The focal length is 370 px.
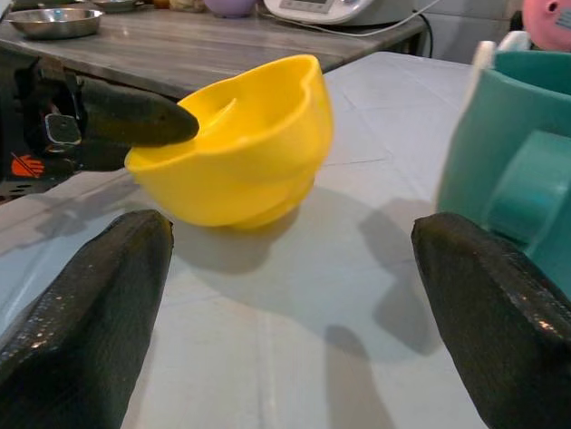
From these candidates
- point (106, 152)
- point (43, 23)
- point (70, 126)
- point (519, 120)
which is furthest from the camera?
point (43, 23)

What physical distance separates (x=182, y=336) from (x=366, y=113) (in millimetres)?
297

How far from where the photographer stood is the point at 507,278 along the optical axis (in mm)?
66

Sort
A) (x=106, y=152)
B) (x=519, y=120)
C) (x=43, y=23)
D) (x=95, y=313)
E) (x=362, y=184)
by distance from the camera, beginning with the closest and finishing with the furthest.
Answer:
(x=95, y=313) → (x=519, y=120) → (x=106, y=152) → (x=362, y=184) → (x=43, y=23)

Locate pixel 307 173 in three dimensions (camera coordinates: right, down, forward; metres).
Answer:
(0.010, -0.019, 0.170)

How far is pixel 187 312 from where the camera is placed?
167 mm

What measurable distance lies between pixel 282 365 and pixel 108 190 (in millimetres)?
169

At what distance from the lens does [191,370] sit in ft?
0.472

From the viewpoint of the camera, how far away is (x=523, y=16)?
0.460 metres

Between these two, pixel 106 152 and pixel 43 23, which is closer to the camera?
pixel 106 152

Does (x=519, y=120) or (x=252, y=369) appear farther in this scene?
(x=252, y=369)

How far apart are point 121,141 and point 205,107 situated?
2.82 inches

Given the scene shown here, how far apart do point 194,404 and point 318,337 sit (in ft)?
0.180

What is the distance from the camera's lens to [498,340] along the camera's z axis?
0.218 ft

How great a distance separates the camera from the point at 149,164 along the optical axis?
19.2cm

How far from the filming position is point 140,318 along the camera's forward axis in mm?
76

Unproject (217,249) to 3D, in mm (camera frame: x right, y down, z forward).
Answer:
(-37, 19, 201)

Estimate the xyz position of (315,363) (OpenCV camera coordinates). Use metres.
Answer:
(0.012, 0.059, 0.148)

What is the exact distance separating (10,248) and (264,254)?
0.445 feet

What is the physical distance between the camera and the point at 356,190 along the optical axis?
25.5 centimetres

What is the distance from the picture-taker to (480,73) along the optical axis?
0.138m

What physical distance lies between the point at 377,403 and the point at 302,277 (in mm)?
68
